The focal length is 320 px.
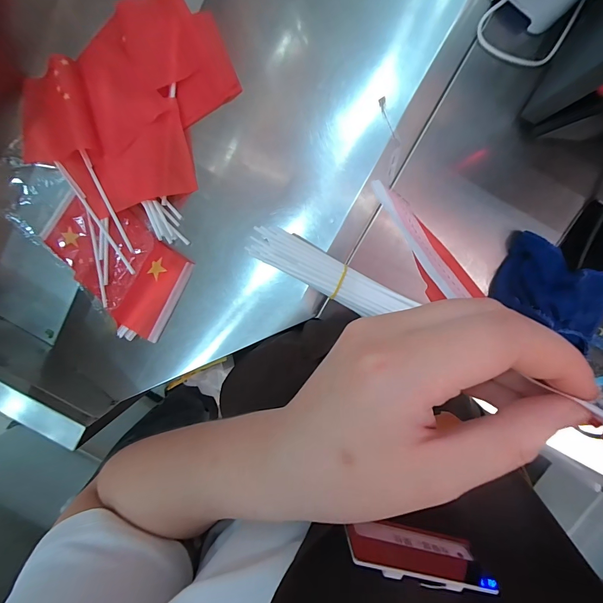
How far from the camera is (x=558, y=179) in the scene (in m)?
0.394

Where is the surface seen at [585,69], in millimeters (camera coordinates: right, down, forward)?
(253, -207, 288)

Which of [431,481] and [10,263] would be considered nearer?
[431,481]

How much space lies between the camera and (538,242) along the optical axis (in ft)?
1.249

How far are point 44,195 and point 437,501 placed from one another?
70.2 cm

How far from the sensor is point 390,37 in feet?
1.288

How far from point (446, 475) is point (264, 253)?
338 millimetres

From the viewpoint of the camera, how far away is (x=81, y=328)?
1.757 feet

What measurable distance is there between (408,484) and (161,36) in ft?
2.036

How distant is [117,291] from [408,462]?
1.715 feet

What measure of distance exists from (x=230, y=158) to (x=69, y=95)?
240mm

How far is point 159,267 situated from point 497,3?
1.711 ft

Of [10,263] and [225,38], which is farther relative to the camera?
[10,263]

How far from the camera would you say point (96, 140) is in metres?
0.465

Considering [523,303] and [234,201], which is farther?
[234,201]

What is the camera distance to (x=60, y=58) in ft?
1.470

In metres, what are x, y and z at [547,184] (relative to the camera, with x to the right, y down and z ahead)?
(0.303, -0.144, 0.397)

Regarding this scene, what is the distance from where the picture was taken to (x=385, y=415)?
99 mm

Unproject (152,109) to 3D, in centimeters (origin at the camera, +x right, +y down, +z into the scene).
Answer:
(-21.2, -27.3, 46.0)

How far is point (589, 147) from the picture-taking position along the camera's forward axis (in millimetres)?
383

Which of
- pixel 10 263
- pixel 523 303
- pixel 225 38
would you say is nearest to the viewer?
pixel 523 303

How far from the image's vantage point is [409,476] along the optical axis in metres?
0.104

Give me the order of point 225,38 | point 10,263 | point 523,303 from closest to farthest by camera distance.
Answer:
point 523,303 → point 225,38 → point 10,263
